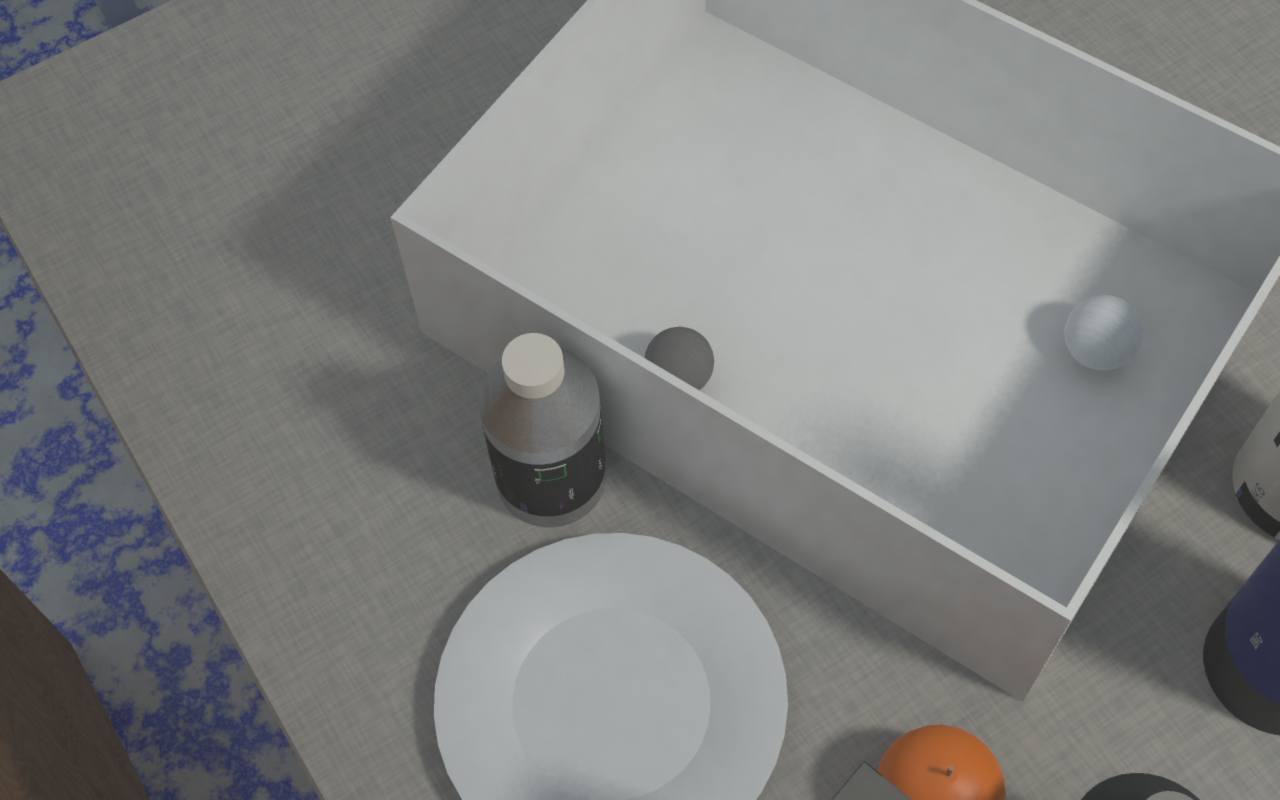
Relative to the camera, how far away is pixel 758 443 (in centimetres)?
81.2

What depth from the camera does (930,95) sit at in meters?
1.012

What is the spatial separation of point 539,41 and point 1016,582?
507 millimetres

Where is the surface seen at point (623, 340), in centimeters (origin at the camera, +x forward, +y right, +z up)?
(96.7, -1.0, 3.5)

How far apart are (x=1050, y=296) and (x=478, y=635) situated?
0.390 metres

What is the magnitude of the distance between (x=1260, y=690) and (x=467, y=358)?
1.524 ft

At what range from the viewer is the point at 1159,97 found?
897 mm

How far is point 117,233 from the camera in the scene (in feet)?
3.327

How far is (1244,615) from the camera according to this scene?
807mm

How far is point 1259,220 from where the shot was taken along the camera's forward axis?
92.4 cm

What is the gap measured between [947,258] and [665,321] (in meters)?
0.174

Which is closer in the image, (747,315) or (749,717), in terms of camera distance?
(749,717)

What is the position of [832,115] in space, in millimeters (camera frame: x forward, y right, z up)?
(1041, 121, 179)

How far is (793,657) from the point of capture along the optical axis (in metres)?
0.877

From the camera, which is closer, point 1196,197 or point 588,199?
point 1196,197

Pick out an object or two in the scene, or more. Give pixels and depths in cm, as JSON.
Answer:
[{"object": "bottle", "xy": [543, 432], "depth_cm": 82.8}, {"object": "ball", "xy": [682, 355], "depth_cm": 91.7}]

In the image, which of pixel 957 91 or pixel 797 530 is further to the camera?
pixel 957 91

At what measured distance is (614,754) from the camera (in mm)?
850
